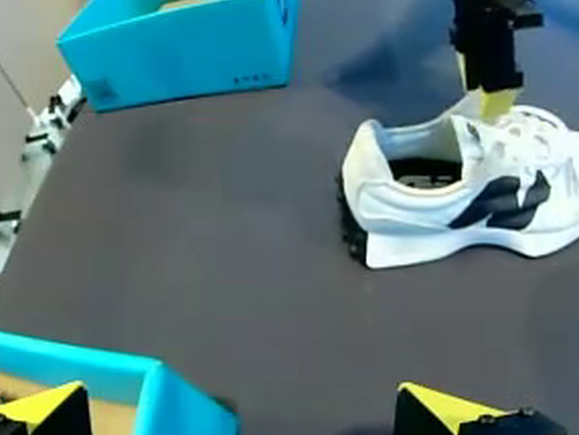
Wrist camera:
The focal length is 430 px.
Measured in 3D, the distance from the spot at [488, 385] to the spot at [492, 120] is 20.9 cm.
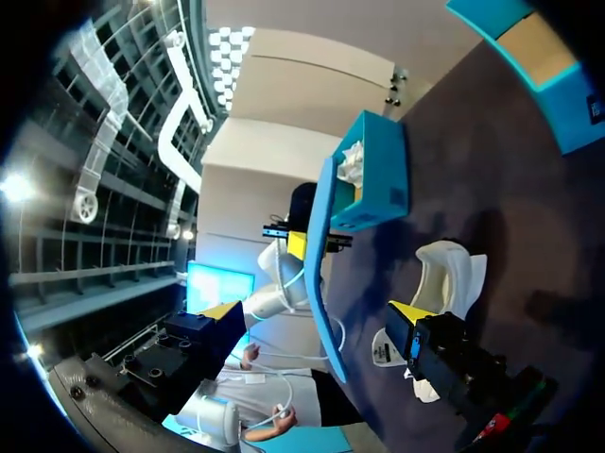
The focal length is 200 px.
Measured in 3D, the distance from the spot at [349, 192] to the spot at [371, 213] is 34.7 cm.
